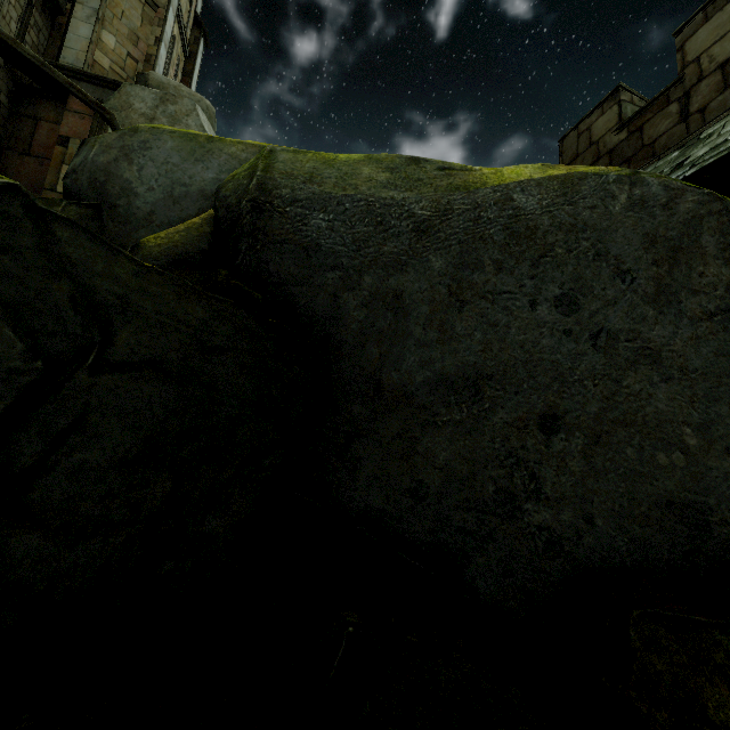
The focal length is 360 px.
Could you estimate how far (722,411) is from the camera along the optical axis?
283 centimetres

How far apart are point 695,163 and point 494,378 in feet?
11.1

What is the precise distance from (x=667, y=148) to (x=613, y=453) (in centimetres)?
505

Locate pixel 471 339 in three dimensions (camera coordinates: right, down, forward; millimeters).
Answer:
(919, -221, 3146)

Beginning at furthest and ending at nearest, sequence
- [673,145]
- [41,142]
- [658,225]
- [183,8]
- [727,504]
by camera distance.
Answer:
[183,8], [41,142], [673,145], [658,225], [727,504]

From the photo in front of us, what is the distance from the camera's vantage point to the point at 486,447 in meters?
3.01

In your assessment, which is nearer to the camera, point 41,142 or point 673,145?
point 673,145

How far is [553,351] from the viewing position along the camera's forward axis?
3.02 m

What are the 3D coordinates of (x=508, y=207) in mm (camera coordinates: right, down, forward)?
(1256, -1386, 3203)

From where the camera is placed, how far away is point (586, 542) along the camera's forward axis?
108 inches

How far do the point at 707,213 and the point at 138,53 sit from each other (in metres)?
17.9

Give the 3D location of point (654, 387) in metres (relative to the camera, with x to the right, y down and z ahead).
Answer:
(2.30, 0.18, 2.90)

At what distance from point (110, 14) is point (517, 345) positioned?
17848mm

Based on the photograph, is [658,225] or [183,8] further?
[183,8]

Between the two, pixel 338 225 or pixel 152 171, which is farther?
pixel 152 171

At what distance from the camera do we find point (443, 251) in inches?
127

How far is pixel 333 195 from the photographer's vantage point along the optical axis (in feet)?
10.6

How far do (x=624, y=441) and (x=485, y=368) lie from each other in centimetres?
118

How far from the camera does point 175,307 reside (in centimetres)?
194

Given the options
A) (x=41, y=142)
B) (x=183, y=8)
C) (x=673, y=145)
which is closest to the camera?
(x=673, y=145)

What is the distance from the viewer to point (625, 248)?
3.03 metres

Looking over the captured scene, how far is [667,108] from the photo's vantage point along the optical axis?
17.5 feet

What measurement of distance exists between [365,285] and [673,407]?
2.66 meters
